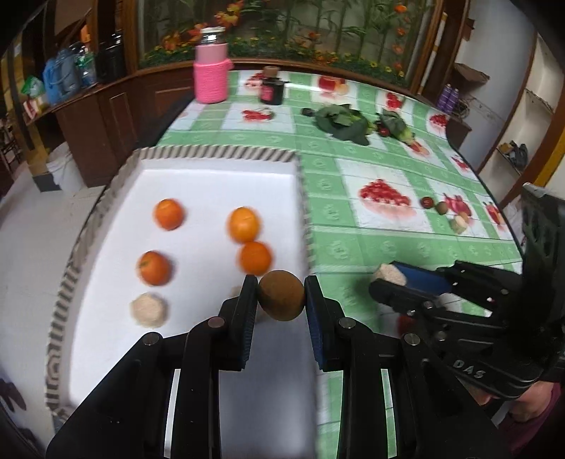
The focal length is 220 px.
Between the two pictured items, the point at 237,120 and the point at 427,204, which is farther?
the point at 237,120

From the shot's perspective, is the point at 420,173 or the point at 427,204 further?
the point at 420,173

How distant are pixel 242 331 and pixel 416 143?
1.937ft

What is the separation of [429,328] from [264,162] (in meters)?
0.250

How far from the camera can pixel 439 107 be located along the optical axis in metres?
1.056

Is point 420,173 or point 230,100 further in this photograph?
point 230,100

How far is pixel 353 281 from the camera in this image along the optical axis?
0.667 ft

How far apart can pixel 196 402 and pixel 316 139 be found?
1.285 feet

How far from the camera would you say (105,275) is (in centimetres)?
16.5

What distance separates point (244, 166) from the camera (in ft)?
0.887

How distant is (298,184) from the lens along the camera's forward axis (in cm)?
26.3

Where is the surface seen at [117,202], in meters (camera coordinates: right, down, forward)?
(-0.202, -0.035, 0.214)

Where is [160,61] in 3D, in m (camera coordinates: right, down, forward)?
(-0.683, -0.972, 0.819)

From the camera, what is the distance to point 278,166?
10.78 inches

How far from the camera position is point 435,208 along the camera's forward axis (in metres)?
0.292

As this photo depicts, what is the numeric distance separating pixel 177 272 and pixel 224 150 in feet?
0.516

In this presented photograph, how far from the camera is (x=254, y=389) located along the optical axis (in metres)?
0.135

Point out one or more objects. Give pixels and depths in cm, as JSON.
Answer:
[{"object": "brown round fruit", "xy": [281, 296], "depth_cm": 10.6}]
